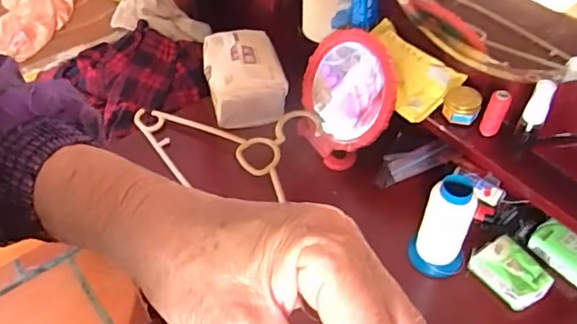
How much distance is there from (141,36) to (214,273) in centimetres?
85.0

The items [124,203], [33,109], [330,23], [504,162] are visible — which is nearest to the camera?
[124,203]

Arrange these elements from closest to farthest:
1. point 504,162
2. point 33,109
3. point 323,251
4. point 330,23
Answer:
point 323,251, point 33,109, point 504,162, point 330,23

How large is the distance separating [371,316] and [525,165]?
1.485ft

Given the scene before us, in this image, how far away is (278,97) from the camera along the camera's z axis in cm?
72.1

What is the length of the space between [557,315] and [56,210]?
541mm

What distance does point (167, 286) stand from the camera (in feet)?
0.648

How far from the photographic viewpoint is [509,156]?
57.9 cm

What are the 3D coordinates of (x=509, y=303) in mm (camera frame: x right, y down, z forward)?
(229, 146, 557)

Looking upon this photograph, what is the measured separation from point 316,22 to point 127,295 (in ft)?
2.922

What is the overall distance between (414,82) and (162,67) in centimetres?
48.6

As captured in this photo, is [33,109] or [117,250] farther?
[33,109]

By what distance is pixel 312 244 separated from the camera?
18.5 cm

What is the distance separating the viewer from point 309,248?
0.606 ft

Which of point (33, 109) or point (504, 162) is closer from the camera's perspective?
point (33, 109)

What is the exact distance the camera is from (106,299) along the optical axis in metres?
1.275

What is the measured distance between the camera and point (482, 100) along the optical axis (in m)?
0.594

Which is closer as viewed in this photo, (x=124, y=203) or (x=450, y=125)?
(x=124, y=203)

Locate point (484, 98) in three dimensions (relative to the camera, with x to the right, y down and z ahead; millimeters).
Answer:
(218, -71, 597)

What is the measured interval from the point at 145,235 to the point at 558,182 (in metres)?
0.481

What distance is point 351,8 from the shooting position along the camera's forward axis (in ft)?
2.174

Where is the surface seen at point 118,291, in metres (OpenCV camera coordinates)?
(-0.410, 0.313, 1.293)

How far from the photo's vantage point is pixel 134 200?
0.213m
